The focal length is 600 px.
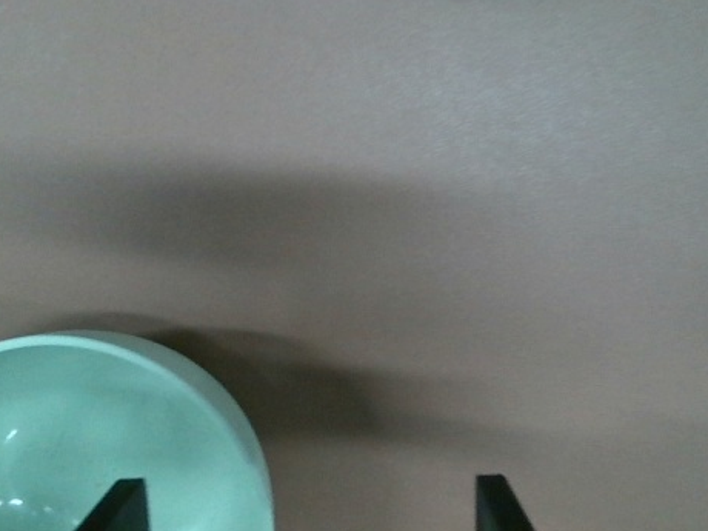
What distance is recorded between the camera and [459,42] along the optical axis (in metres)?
0.214

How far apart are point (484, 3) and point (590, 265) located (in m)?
0.103

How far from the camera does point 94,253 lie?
235 mm

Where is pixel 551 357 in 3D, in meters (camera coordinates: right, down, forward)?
(0.077, 0.036, 0.231)

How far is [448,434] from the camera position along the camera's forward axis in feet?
0.781

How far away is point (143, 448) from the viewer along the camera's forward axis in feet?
0.783

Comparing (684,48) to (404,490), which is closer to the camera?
(684,48)

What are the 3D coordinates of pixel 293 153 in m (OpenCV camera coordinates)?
(-0.023, -0.042, 0.224)

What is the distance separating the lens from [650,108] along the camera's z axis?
214mm

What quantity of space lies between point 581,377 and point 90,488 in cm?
20.3

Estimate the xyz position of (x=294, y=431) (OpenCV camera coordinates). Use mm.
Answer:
(-24, 68, 242)

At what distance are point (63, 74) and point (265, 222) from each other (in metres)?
0.094

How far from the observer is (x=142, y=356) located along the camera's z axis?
18.7 centimetres

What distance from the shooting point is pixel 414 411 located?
0.238 m

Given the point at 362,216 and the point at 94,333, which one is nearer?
the point at 94,333

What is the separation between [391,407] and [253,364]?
2.28 inches

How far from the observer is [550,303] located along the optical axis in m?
0.228

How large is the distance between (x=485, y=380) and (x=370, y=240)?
0.072m

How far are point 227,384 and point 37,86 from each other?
0.445 ft

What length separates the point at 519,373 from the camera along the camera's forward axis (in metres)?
0.232
